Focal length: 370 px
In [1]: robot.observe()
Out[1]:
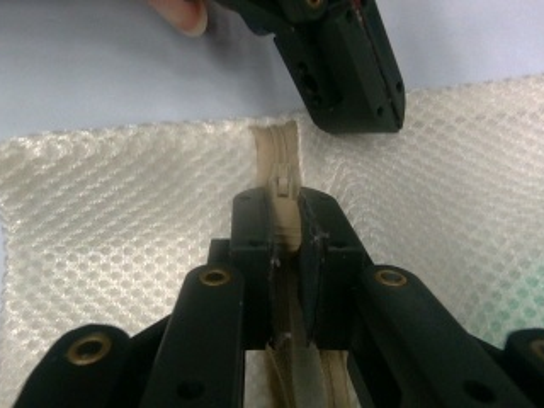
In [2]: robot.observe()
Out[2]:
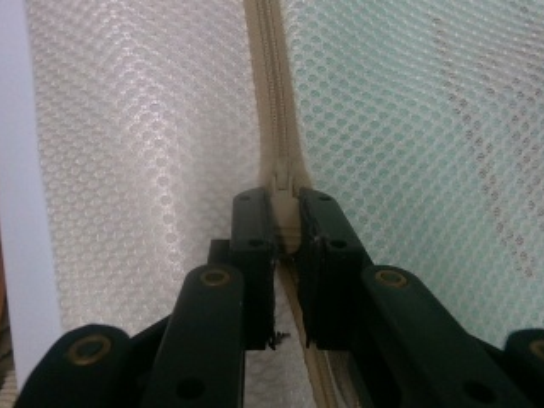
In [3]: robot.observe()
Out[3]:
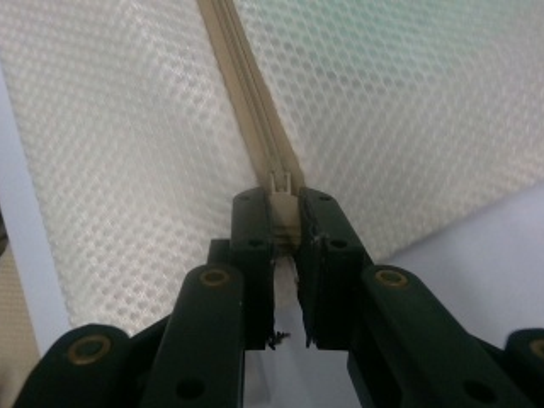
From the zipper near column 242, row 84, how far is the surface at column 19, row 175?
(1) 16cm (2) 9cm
2
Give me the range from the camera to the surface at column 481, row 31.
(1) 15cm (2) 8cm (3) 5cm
1
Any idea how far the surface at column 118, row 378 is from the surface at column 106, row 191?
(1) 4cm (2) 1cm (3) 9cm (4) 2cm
3
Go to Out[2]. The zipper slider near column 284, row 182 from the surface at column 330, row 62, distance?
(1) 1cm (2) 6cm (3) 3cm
2
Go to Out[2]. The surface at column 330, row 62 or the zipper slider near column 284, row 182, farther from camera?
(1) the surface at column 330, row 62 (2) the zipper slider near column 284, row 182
1
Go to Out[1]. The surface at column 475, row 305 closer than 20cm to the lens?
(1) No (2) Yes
2
